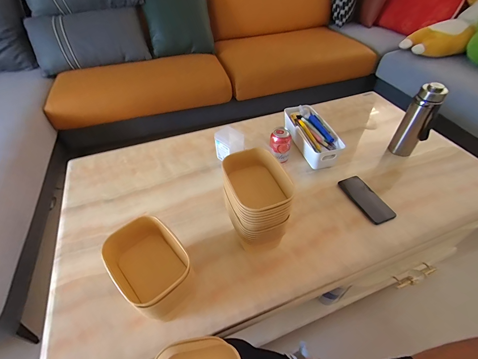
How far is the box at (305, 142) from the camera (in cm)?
83.0
